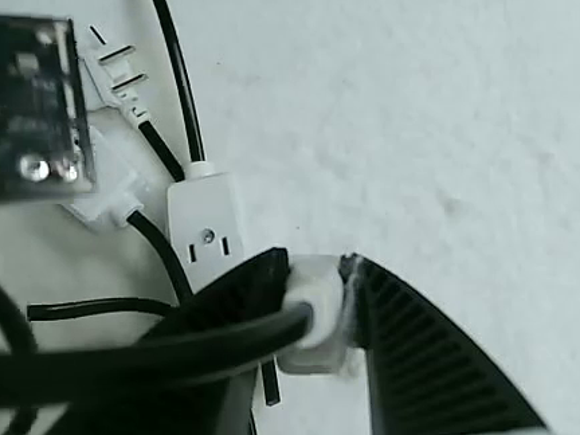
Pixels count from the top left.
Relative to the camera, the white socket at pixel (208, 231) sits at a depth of 225 mm.
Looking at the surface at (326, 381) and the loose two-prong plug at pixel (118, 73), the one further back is the loose two-prong plug at pixel (118, 73).
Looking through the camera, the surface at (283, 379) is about 227 mm away.
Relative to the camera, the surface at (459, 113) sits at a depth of 259 mm.
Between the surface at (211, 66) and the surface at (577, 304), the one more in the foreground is the surface at (577, 304).
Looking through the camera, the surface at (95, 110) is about 258 mm away.
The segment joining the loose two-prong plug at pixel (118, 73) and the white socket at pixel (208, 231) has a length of 92 mm.
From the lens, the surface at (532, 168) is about 248 mm away.
